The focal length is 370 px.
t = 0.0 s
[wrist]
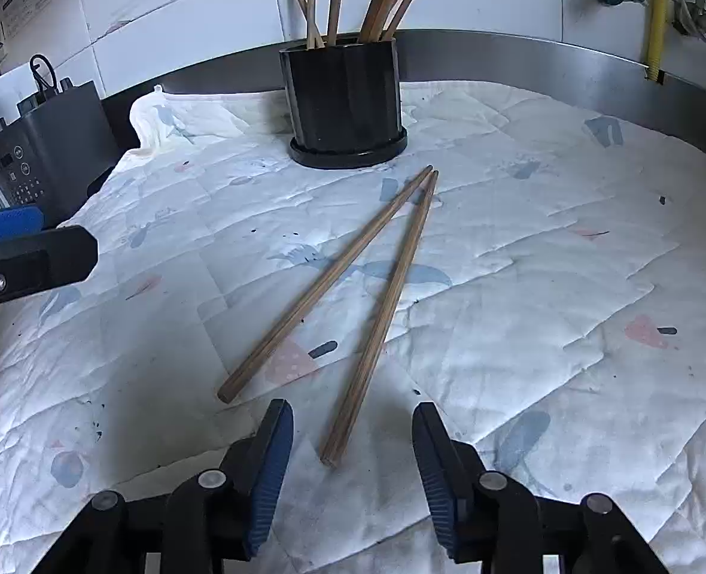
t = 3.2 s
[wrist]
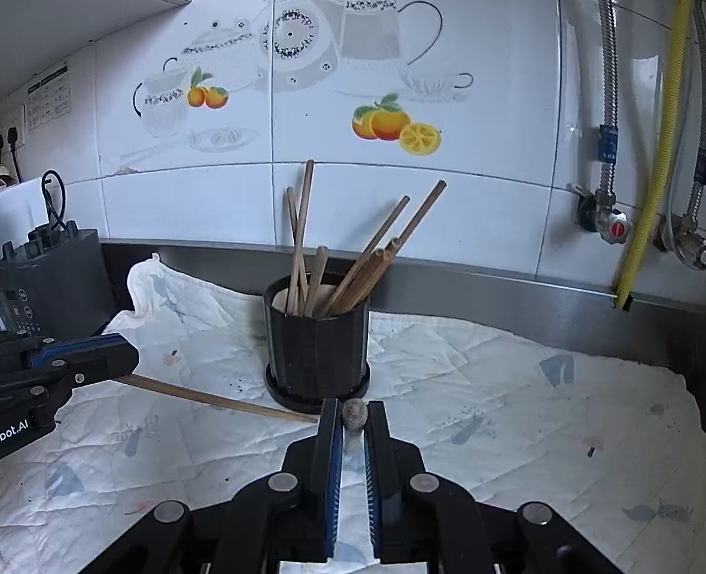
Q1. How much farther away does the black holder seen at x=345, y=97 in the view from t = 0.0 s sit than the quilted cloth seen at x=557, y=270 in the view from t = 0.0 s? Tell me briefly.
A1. 9 cm farther.

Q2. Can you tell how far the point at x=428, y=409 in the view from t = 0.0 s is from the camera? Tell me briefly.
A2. 11 cm or so.

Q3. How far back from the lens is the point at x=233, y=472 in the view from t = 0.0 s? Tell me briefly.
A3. 8 cm or so.

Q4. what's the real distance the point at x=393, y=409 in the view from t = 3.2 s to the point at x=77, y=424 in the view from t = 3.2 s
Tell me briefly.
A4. 35 cm

